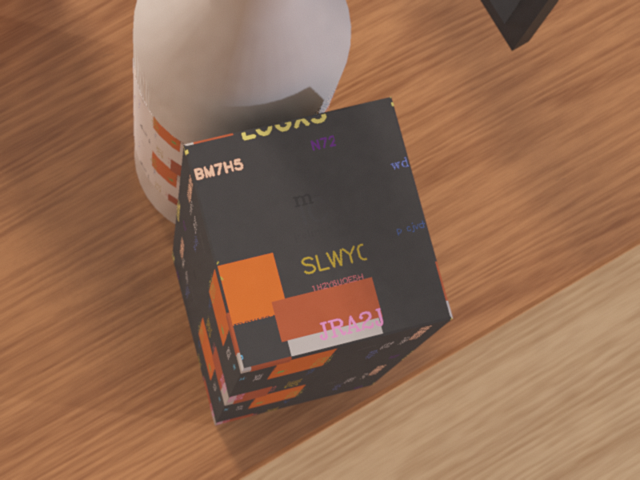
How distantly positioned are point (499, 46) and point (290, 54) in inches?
10.21

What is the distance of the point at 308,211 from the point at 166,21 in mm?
79

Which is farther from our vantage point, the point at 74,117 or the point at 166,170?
the point at 74,117

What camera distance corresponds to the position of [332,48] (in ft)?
1.968

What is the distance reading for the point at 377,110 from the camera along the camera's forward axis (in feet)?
1.935

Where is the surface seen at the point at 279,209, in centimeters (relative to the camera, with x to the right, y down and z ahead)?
(-1.3, -1.0, 58.0)

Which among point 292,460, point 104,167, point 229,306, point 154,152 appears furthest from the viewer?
point 292,460

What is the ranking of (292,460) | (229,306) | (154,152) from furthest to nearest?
(292,460) > (154,152) > (229,306)

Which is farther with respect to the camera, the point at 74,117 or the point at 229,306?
the point at 74,117

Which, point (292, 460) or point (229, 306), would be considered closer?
point (229, 306)

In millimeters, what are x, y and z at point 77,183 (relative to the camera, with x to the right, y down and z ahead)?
(-108, -25, 786)

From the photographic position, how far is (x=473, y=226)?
80.0cm

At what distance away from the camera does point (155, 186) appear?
29.30 inches

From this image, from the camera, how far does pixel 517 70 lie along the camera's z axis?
817mm

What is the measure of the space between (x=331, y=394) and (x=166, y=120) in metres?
0.189

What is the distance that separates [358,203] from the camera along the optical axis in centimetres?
58.3

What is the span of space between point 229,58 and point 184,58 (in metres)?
0.019

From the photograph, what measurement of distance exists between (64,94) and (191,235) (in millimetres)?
177

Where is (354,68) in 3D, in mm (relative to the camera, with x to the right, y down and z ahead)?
(16, -79, 809)

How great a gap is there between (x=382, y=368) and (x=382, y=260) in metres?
0.132

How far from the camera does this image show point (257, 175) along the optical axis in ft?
1.908

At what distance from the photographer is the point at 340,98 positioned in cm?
80.6

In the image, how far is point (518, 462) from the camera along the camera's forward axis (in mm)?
1647
